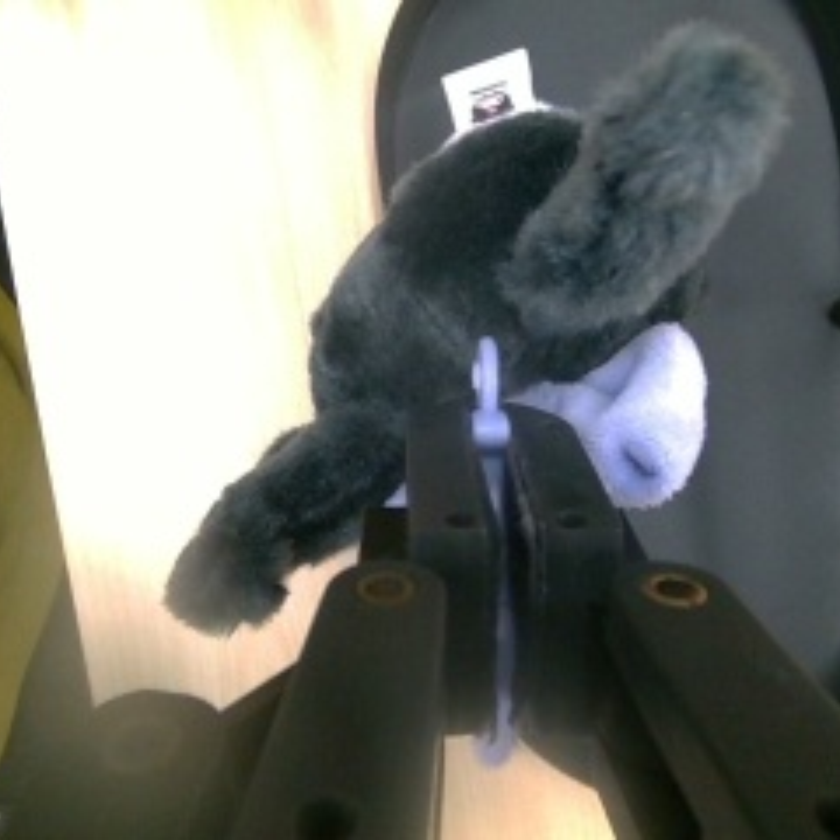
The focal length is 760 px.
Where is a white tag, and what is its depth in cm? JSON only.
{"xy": [491, 92], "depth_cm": 25.8}
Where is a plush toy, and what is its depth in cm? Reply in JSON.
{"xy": [547, 229], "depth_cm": 9.8}
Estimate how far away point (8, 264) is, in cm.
36.4
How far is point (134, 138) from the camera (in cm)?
27.4
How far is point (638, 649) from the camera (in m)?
0.065
